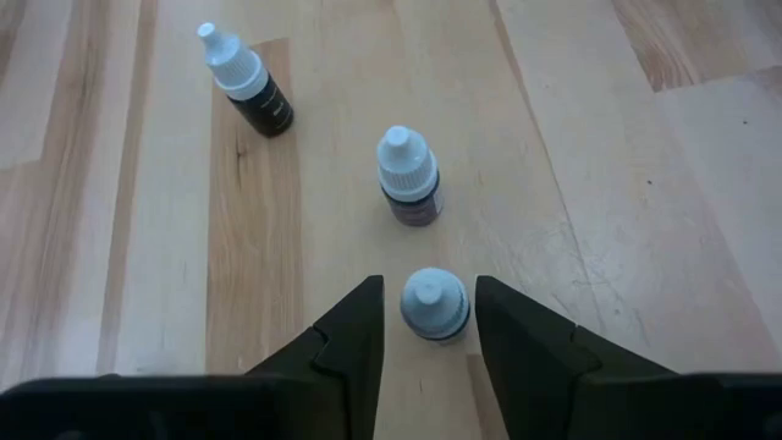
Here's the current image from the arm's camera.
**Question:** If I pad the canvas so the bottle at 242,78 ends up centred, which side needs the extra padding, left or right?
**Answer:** left

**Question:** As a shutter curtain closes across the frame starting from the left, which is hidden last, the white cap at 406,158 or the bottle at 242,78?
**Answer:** the white cap

